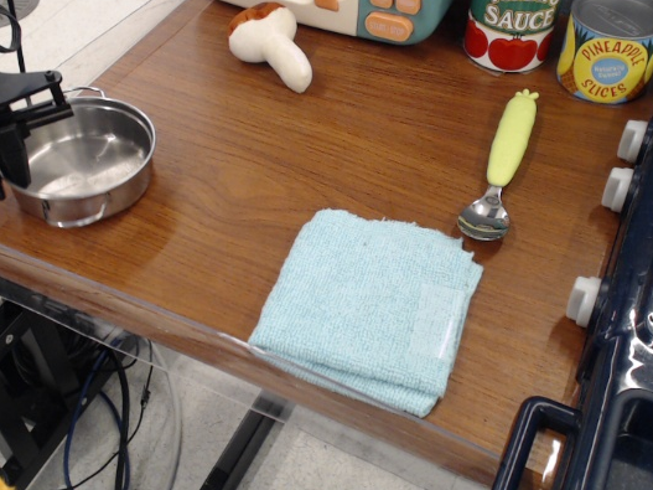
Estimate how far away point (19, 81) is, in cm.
43.9
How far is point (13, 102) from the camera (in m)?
0.430
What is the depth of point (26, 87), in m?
0.435
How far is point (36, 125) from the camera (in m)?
0.452
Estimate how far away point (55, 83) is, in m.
0.439
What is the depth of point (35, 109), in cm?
44.9
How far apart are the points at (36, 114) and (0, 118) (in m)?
0.020
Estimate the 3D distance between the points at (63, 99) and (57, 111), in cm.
0.8
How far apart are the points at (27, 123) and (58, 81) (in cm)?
3.3
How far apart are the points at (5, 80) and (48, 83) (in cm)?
2.7
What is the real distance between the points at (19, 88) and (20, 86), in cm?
0.2
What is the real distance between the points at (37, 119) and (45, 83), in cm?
2.6
